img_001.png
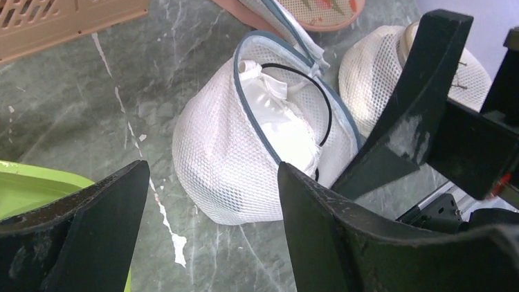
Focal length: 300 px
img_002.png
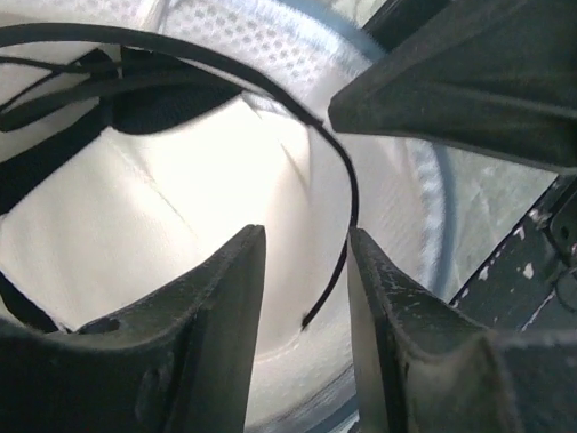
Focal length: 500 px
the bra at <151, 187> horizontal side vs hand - Left.
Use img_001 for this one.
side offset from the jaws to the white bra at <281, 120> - Right: 6 cm.
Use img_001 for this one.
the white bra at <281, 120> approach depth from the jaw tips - 12 cm.
